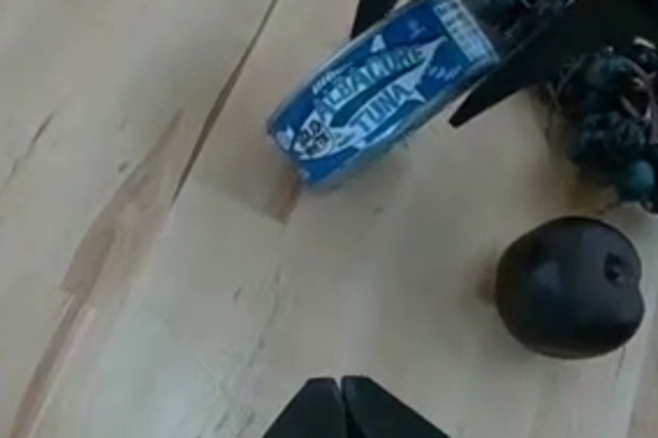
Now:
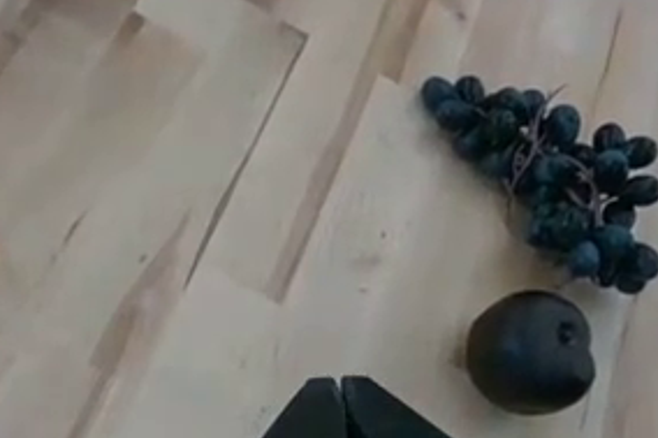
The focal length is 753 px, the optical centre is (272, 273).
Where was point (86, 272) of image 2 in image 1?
[56, 182]
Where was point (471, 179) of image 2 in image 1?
hidden
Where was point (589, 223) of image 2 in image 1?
[645, 139]
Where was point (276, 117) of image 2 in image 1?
[285, 1]
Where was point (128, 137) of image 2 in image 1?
[108, 21]
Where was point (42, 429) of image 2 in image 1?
[3, 366]
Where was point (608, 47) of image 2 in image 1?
out of view
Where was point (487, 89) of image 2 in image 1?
out of view
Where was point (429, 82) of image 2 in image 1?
out of view
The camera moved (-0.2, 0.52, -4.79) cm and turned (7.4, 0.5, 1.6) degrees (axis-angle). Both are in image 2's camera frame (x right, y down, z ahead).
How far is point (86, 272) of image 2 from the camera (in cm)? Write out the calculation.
In image 1: (56, 182)
Lens distortion: small
Without the rotation = (56, 182) rotated by (-7.4, -0.5, -1.6) degrees = (49, 286)
Parallax in x = 49 - 86 = -37 px
Pixels from centre = 49 - 272 = -223 px
Depth = (focal length * move right - pixels from centre * move ahead) / parallax = (753 * (-0.2) - (-223) * (-4.79)) / (-37) = (-150.6 - 1068.17) / (-37) = -1218.77 / (-37) = 32.9 cm
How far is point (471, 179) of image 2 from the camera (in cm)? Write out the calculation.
In image 1: hidden, so can't triangulate
Depth by eye ~ 41.3 cm
